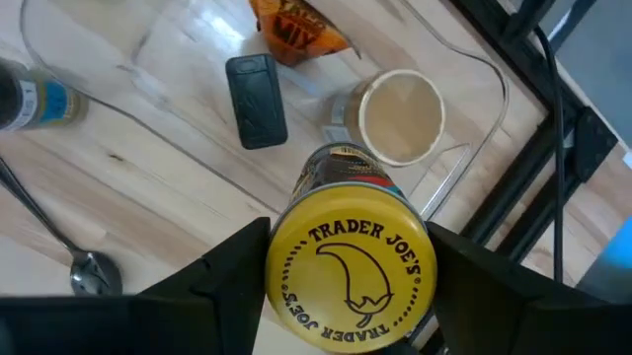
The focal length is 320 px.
* **camera-to-point at (554, 180) distance:** 36 cm
* **depth to the point at (268, 144):** 21 cm
* **the point at (42, 230) / the point at (268, 213) distance:** 19 cm
* **camera depth of the point at (268, 213):** 31 cm
* **viewer distance to the point at (341, 14):** 29 cm
* **closer to viewer the point at (426, 276) vs the point at (42, 230):** the point at (426, 276)
* **camera depth of the point at (307, 54):** 25 cm
